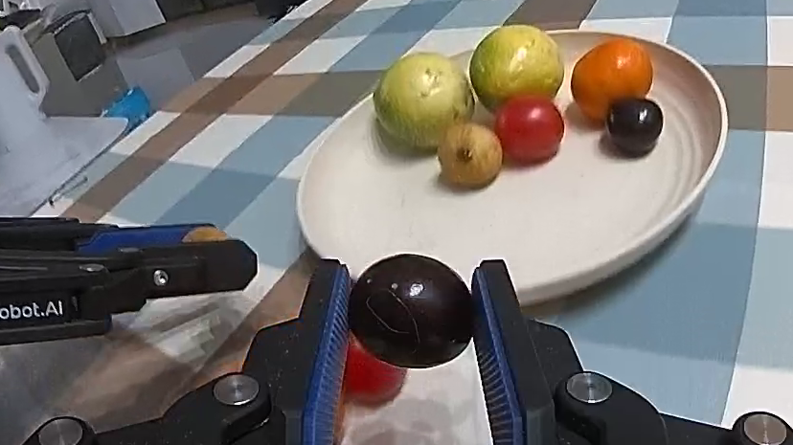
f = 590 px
(1) What would you say the width of the red tomato at pixel <532, 126> is?
Solution: 3.3 centimetres.
(2) Length of the straight line joining the plate at pixel <579, 217> and the red tomato at pixel <532, 126>?
Solution: 5.2 centimetres.
(3) How much distance separates the camera from the dark round fruit at pixel <409, 308>?
Solution: 11.7 centimetres.
